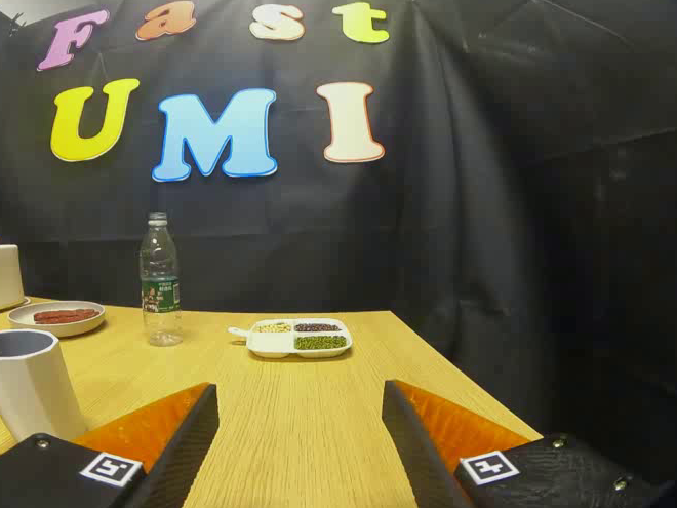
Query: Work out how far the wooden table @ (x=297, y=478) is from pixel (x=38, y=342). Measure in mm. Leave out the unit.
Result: 256
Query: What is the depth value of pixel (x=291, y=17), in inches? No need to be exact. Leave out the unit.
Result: 33
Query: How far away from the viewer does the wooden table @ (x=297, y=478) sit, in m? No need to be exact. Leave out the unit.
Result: 0.19
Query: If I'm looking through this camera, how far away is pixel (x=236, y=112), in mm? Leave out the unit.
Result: 823
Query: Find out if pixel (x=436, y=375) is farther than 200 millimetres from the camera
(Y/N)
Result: Y.
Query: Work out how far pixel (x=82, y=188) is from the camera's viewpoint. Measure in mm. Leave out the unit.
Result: 750
